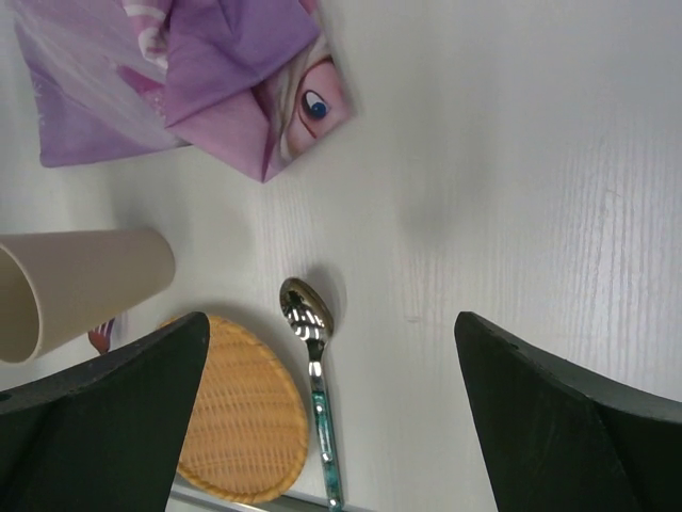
Prompt: I need to know if the spoon at (x=309, y=331) is closer than 750 mm to the camera.
1. No
2. Yes
Response: 2

Prompt: I need to know which of the surface at (x=35, y=170) and the surface at (x=464, y=339) is farther from the camera.
1. the surface at (x=464, y=339)
2. the surface at (x=35, y=170)
Response: 2

Prompt: What's the z-distance of the surface at (x=402, y=168) from the camera?
1. 397 mm
2. 276 mm
Response: 2

Prompt: Please tell me the depth of the surface at (x=306, y=72) as seen from the camera.
1. 192 mm
2. 275 mm
Response: 2

Prompt: If I'm looking through this camera, how far away is the surface at (x=168, y=411)?
1. 438 mm
2. 58 mm
3. 223 mm
4. 114 mm
Response: 4

Prompt: What's the camera depth reading for the surface at (x=461, y=219)?
1. 180 mm
2. 269 mm
Response: 2

